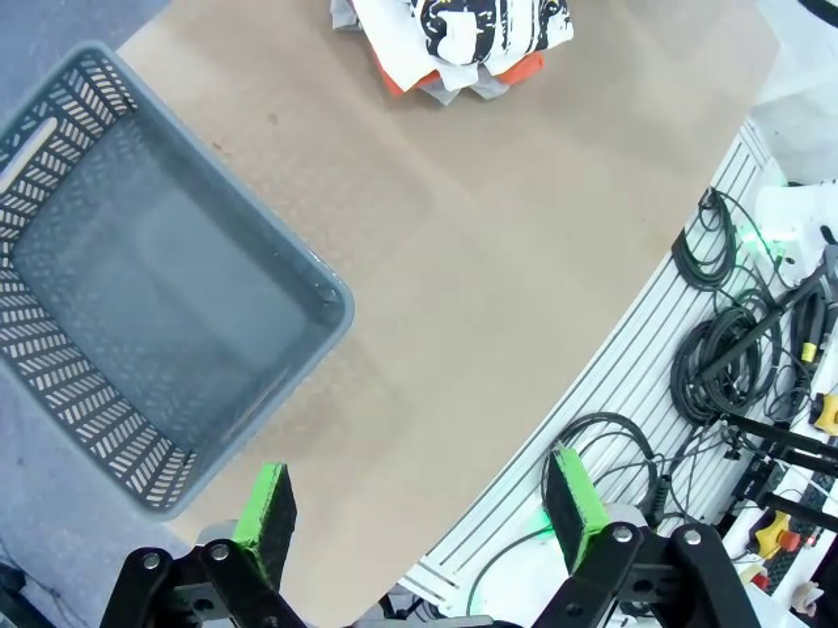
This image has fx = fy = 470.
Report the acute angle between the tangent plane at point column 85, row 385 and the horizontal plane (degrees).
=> 88 deg
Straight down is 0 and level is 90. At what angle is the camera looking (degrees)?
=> 14 deg
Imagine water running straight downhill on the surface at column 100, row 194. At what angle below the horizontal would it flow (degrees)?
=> 1 deg
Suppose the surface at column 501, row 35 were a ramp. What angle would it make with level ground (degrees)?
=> 52 deg
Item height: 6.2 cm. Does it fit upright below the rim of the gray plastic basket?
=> yes
